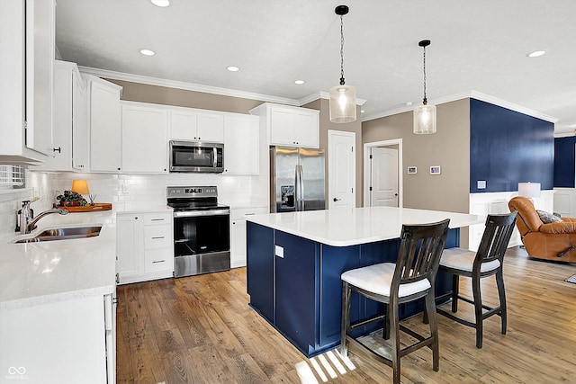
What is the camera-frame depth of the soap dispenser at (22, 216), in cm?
219.7
